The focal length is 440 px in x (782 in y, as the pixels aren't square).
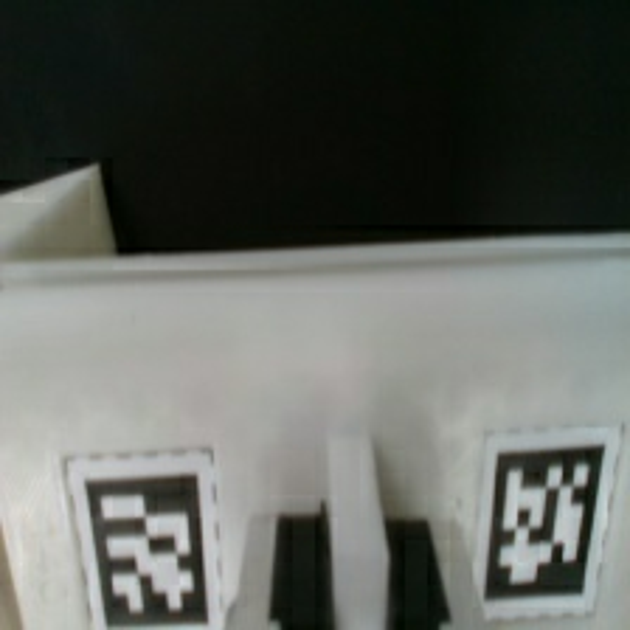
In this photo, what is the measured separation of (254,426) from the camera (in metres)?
0.107

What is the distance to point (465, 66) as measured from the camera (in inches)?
5.03

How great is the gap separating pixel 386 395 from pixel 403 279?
0.017 meters

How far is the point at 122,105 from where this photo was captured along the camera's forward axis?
124 millimetres

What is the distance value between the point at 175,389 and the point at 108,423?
1.7cm

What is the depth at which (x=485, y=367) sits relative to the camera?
0.105 meters

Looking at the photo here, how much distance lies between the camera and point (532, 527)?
4.56 inches

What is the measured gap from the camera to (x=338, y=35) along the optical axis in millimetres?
124

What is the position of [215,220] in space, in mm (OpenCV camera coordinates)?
(-31, -15, 132)

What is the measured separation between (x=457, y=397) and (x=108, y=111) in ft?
0.336

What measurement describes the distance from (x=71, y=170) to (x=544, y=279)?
12.4cm

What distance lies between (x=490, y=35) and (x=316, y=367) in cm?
7.5

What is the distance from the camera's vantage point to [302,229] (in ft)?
0.440

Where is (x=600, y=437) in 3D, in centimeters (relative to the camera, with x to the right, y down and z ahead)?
(7.0, 1.8, 11.1)

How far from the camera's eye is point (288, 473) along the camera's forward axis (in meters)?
0.110

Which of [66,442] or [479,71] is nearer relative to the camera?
[66,442]

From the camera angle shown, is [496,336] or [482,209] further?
[482,209]

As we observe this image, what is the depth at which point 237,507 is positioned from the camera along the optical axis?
0.365 feet

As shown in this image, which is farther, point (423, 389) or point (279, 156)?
point (279, 156)

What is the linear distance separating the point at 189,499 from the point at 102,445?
0.022 meters

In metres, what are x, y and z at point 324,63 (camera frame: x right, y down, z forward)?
(0.002, -0.039, 0.125)
